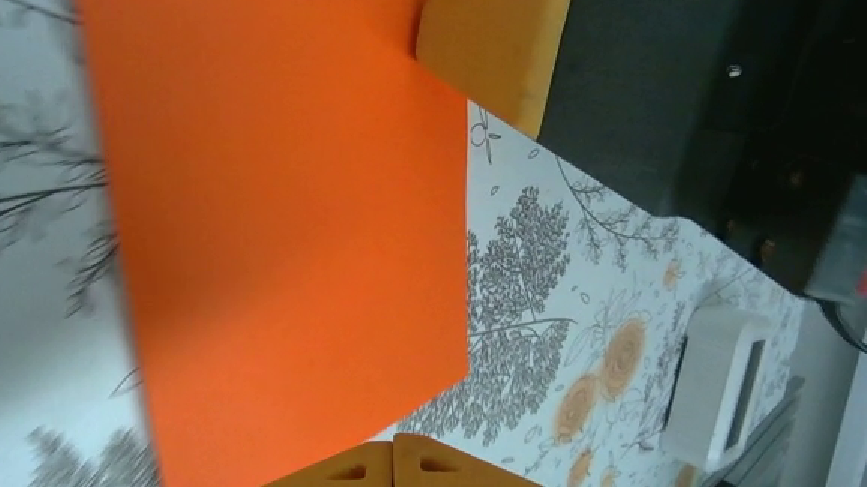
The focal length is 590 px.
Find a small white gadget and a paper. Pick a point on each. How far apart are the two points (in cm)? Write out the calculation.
Small white gadget: at (717, 382), depth ≈ 31.2 cm
Paper: at (281, 173), depth ≈ 12.4 cm
Offset in the image plane ≈ 21.9 cm
Depth offset = 31.2 - 12.4 = 18.8 cm
Total distance = sqrt(offset in the image plane^2 + depth offset^2) = sqrt(21.9^2 + 18.8^2) = 28.9 cm
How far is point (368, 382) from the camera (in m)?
0.156
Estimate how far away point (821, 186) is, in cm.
10.4
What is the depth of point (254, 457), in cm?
13.6
